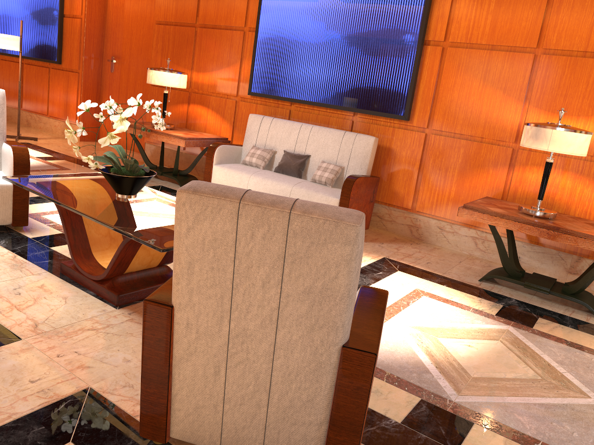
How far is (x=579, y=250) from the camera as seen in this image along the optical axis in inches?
168

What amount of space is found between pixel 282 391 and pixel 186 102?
18.2ft

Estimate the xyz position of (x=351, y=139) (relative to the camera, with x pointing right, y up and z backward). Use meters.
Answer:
(0.54, 0.61, -5.03)

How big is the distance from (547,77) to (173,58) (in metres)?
4.48

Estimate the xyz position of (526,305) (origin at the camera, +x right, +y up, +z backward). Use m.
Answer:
(1.65, -0.74, -3.70)

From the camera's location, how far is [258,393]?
1.60 m

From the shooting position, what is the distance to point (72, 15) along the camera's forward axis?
7.83 meters

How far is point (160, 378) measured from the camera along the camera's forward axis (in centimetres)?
166

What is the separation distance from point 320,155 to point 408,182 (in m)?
0.91

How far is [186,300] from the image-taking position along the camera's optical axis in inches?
61.3

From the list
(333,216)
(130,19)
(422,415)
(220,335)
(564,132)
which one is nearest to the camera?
(333,216)

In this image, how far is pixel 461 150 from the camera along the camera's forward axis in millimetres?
4719

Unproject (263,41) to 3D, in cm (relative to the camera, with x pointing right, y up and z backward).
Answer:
(-38, 181, -579)

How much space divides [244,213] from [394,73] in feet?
12.8

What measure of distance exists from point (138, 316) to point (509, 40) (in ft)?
12.2

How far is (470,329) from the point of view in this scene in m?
3.13

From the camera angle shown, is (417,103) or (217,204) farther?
(417,103)

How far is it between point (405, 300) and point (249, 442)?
1.99m

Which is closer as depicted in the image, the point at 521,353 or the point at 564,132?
the point at 521,353

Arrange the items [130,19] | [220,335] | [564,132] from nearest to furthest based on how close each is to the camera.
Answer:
1. [220,335]
2. [564,132]
3. [130,19]

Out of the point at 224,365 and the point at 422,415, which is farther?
the point at 422,415

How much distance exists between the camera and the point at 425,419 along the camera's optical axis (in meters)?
2.16

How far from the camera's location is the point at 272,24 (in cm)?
569
